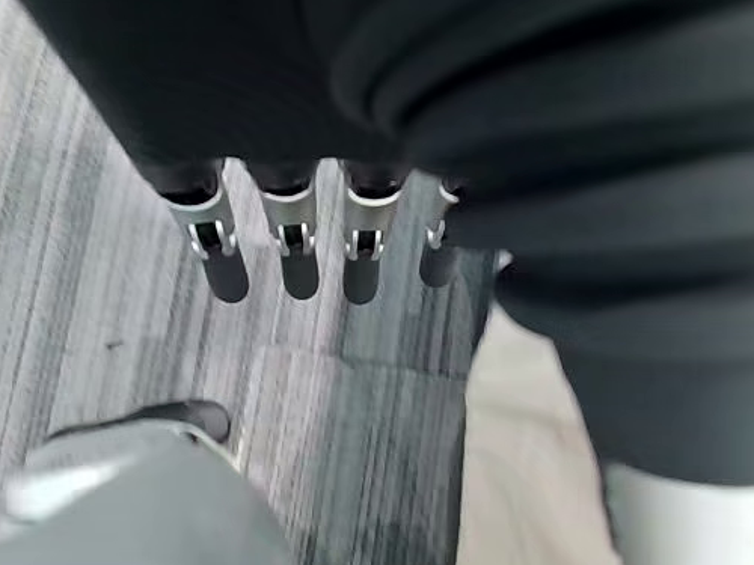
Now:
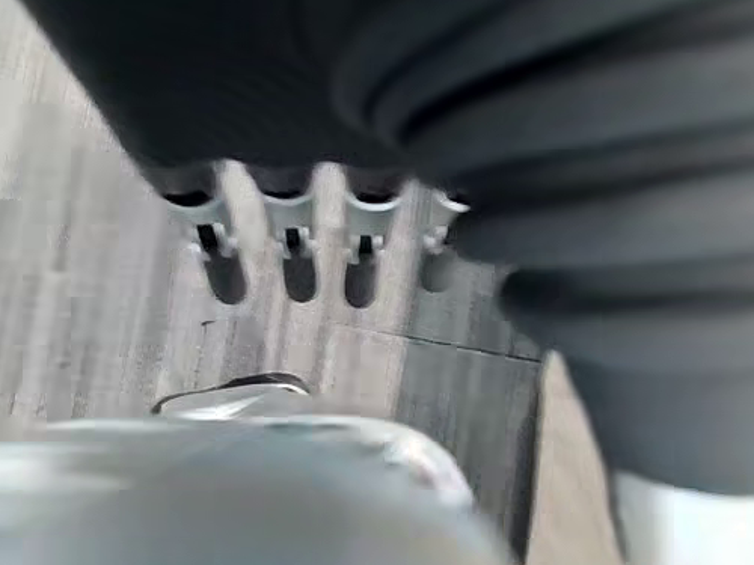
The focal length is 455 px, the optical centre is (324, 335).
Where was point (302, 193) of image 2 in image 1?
on the gripper
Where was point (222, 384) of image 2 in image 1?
[127, 414]
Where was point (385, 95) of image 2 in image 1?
on the gripper
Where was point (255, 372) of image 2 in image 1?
[168, 399]
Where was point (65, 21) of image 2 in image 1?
on the gripper
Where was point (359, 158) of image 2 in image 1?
on the gripper
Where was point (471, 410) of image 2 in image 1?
[402, 431]
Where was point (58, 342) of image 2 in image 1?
out of view
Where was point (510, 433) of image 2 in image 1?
[443, 453]
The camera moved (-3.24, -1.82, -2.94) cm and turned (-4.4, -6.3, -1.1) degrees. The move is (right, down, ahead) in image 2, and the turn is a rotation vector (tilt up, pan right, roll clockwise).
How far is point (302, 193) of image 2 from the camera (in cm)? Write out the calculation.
Same point in image 1: it moves with the camera, so can't triangulate
Depth ~ 14.1 cm
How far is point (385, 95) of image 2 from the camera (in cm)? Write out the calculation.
Same point in image 1: it moves with the camera, so can't triangulate
Depth ~ 6.1 cm
